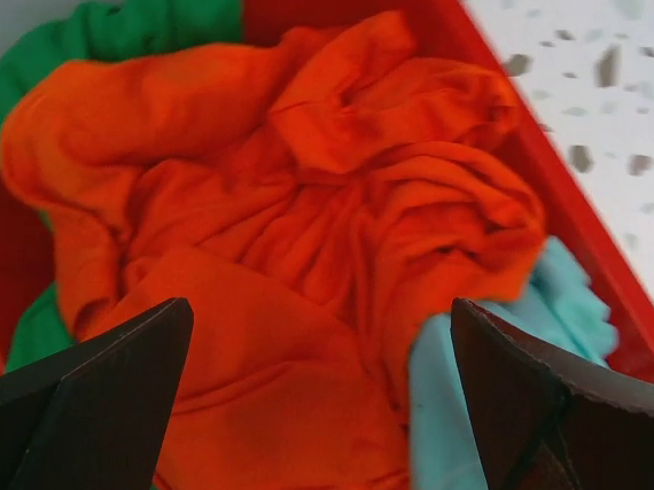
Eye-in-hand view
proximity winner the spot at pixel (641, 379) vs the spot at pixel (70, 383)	spot at pixel (70, 383)
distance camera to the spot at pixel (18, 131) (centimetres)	19.9
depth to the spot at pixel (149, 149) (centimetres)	21.9
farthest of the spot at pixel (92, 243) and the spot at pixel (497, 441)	spot at pixel (92, 243)
